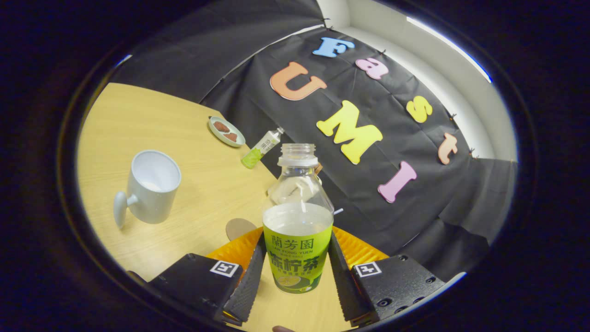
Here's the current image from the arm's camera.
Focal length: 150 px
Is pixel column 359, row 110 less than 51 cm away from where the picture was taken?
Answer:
no
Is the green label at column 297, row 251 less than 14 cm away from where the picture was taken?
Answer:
yes
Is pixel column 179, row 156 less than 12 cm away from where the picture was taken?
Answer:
no
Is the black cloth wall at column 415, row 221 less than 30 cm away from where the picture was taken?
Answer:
no
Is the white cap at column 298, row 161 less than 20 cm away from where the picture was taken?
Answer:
yes
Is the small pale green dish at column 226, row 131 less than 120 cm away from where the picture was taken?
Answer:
yes
